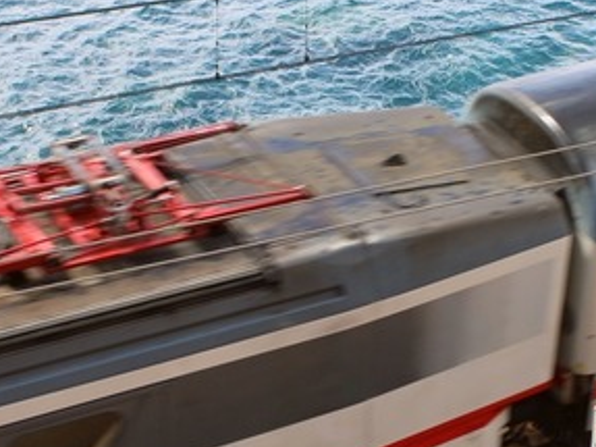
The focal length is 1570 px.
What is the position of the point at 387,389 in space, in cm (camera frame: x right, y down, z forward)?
(76, 141, 1335)

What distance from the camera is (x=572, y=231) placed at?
46.1ft

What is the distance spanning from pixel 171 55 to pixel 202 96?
6.43 ft

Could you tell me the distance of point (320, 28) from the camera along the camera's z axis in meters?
40.0

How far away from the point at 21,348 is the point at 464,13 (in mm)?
30643

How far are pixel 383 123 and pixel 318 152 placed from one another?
0.98 m

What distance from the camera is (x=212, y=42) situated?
1554 inches

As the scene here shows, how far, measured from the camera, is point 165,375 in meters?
12.2

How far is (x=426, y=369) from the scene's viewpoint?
44.4 ft

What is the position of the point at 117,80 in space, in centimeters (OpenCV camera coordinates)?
(-423, -337, 3742)

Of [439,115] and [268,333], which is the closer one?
[268,333]

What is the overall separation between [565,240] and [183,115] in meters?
23.3

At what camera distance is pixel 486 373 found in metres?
14.0

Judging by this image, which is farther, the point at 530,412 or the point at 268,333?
the point at 530,412

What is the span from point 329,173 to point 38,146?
74.6 feet

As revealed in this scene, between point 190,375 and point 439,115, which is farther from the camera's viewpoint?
point 439,115

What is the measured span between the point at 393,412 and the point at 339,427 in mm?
546

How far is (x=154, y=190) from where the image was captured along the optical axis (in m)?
13.3

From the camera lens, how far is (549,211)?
13805 millimetres

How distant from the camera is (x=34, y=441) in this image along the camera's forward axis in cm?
1200

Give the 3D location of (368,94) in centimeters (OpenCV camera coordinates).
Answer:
(168, -306, 3732)
